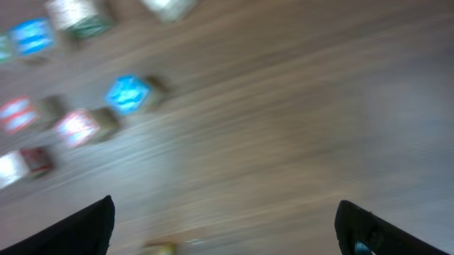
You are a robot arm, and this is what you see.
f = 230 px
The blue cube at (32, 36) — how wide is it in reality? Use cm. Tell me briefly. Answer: The span of the blue cube at (32, 36) from edge to edge is 4.0 centimeters.
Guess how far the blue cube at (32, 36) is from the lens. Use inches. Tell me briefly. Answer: From the viewpoint of this photo, the blue cube at (32, 36) is 9.3 inches away.
